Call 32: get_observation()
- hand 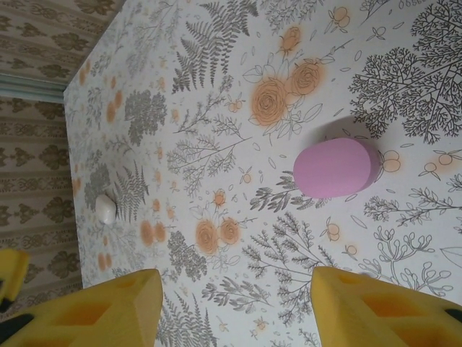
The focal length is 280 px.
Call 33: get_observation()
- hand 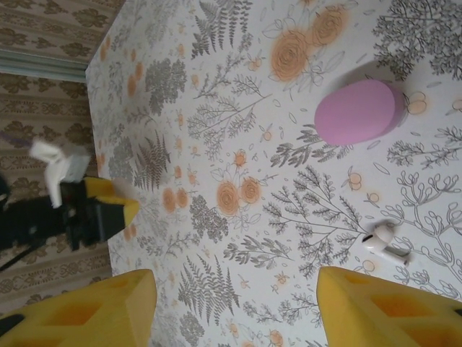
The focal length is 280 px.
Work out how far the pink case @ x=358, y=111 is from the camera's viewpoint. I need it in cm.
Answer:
~19.3 centimetres
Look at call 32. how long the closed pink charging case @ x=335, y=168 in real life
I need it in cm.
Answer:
~6.1 centimetres
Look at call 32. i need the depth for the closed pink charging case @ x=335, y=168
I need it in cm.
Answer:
~19.6 centimetres
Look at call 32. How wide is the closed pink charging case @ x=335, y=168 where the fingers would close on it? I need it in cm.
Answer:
~4.1 centimetres
